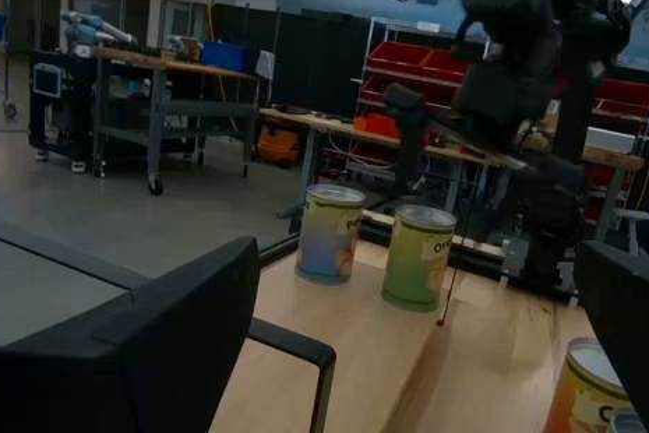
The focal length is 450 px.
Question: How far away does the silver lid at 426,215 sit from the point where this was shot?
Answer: 48.6 cm or so.

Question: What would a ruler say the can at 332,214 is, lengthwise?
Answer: Maybe 11.1 cm.

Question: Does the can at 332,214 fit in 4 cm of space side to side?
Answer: No

